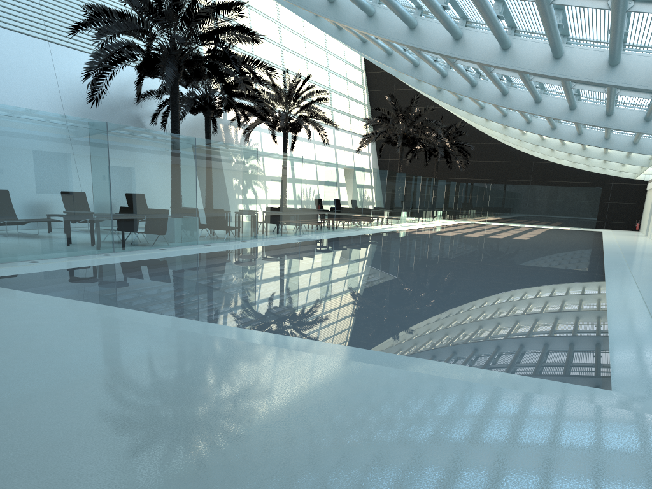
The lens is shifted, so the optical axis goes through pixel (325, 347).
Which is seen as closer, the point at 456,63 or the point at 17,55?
the point at 456,63

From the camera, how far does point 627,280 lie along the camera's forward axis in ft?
38.5

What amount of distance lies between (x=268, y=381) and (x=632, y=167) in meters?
32.9

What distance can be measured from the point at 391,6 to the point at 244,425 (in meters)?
9.22

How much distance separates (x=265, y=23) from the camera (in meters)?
29.4

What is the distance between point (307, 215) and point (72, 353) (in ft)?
51.4

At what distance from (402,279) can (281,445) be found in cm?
758

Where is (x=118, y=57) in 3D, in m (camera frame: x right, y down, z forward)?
(-5.30, -7.40, 14.15)

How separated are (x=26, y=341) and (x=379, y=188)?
73.3 feet

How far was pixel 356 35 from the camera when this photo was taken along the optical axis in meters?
16.7

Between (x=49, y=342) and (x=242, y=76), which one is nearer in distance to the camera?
(x=49, y=342)

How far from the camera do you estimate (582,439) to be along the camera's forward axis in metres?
3.58

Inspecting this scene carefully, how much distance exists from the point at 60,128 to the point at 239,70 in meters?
4.94

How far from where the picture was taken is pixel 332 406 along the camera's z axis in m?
3.92

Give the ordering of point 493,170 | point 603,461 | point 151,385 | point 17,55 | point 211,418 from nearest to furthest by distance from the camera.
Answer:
point 603,461
point 211,418
point 151,385
point 17,55
point 493,170

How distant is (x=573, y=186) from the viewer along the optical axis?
36.6m

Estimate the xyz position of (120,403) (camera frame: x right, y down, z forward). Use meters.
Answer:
(-1.41, 0.38, 3.79)

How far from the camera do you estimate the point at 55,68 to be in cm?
1773

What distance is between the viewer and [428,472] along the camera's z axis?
3050mm

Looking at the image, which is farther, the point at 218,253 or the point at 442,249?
the point at 442,249

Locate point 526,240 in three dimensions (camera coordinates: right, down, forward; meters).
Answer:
(8.39, -4.50, 23.27)

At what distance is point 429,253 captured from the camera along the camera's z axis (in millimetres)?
15637

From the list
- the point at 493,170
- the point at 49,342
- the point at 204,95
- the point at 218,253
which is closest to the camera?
the point at 49,342
